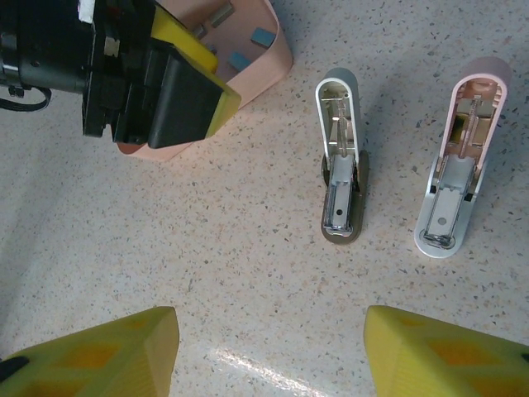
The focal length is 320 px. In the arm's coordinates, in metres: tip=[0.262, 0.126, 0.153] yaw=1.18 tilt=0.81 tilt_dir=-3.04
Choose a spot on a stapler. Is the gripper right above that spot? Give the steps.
Stapler: pixel (480, 93)
Going straight down, the gripper lands at: (365, 297)
Error right in the image ≈ 0.073 m
Error up in the image ≈ 0.096 m
Image right, in the arm's axes = (cos(yaw), sin(yaw)) = (cos(1.18), sin(1.18)) = (0.381, 0.925)
Image up, in the arm's axes = (-sin(yaw), cos(yaw)) = (-0.925, 0.381)
Move = error right × image right + error up × image up = 0.073 × (0.381, 0.925) + 0.096 × (-0.925, 0.381) = (-0.061, 0.104) m
Goal = tip + move = (0.262, 0.126) + (-0.061, 0.104) = (0.201, 0.230) m
Distance to move = √((-0.061)² + 0.104²) = 0.121 m
Lined up (within 0.02 m)? 0.121 ≥ 0.02, so no
